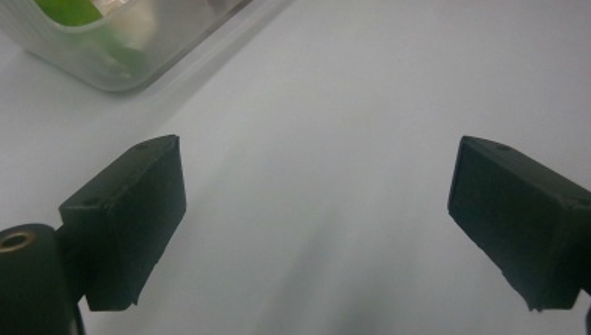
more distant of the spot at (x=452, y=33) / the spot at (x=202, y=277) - the spot at (x=452, y=33)
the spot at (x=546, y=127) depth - 17.2 cm
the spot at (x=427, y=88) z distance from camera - 19.4 cm
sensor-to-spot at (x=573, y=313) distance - 12.3 cm
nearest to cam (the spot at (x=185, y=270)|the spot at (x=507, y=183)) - the spot at (x=507, y=183)
